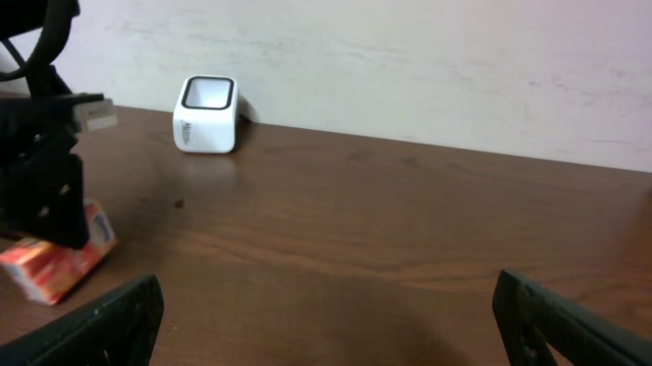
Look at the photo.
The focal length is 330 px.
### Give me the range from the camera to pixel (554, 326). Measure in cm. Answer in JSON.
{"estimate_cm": 7}

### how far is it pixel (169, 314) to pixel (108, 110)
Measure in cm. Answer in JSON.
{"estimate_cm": 18}

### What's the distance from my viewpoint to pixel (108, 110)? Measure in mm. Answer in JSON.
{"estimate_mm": 278}

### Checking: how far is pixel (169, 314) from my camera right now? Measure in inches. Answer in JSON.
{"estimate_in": 10}

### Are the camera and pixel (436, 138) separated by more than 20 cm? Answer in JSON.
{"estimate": true}

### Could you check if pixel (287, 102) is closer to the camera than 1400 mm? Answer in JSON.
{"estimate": true}

